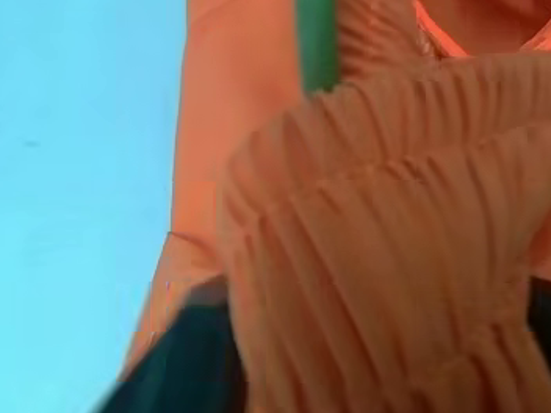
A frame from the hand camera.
Is the distance from the camera to point (450, 161) smaller than the distance from the camera to point (49, 194)? -> Yes
Depth estimate for point (66, 288), please. (Unit: cm) Roughly is fine. Digits only. -> 24
Can you tell how far point (100, 332) is from the camera? (Unit: cm) Roughly is fine. Digits only. -> 22
Looking at this photo, what's the depth of point (259, 240)? (Unit: cm) Roughly is fine. Digits only. -> 7
Depth estimate for point (414, 329), please. (Unit: cm) Roughly is fine. Digits only. -> 7
distance camera point (393, 116)
(Unit: cm) Roughly is fine. Digits only. -> 7
Estimate how far point (450, 161) lies from point (66, 288) in the physical scene. (Unit: cm) Roughly is fine. Digits only. -> 20
